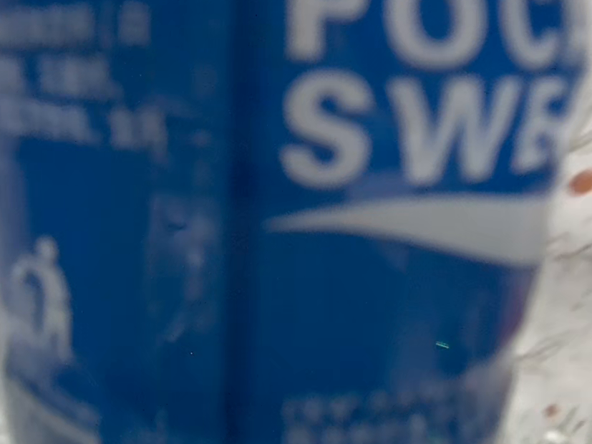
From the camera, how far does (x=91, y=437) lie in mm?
88

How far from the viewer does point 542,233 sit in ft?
0.403

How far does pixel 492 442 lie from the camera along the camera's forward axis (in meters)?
0.142

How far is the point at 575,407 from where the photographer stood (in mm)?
147

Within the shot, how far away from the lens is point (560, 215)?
0.123 metres

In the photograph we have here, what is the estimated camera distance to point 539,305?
0.427ft

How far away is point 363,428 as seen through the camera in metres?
0.093

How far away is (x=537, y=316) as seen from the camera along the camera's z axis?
5.17 inches

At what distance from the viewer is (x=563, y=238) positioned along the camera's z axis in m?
0.125

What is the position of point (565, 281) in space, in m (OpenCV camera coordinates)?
(0.064, 0.013, 0.130)
